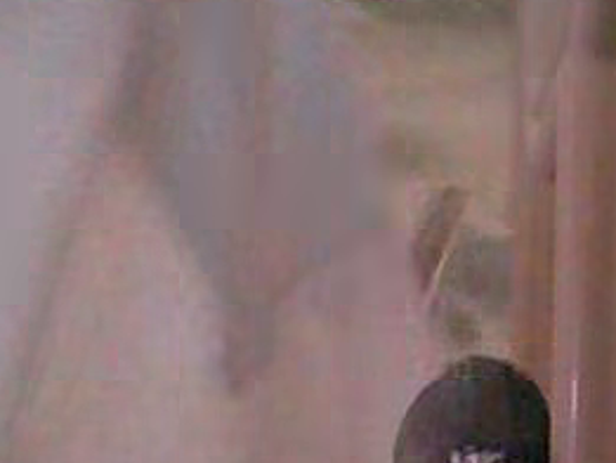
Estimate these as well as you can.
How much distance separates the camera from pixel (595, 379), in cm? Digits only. 6.1
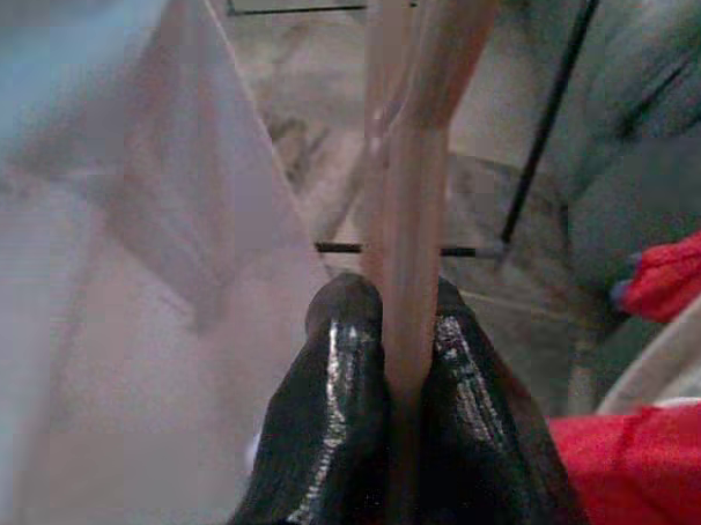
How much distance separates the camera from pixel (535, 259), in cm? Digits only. 88.8
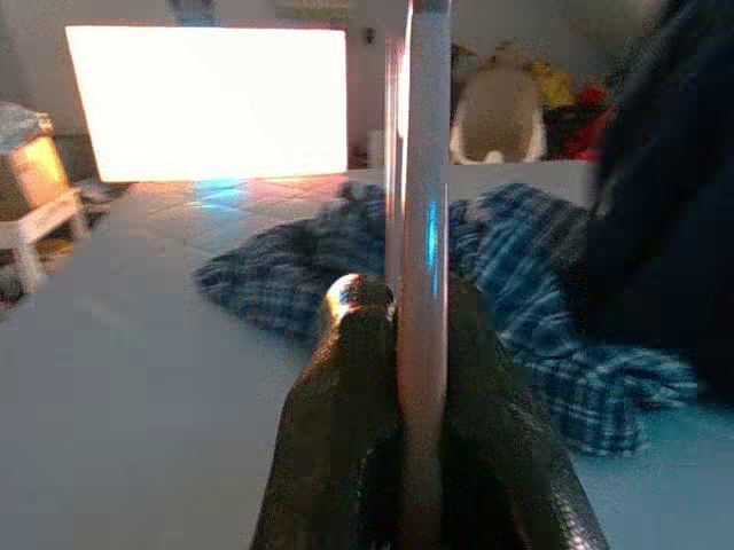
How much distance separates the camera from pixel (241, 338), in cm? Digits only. 28.7
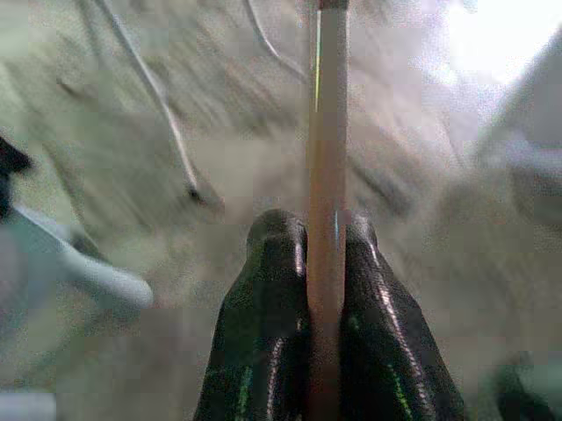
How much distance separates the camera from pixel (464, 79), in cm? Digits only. 109.8
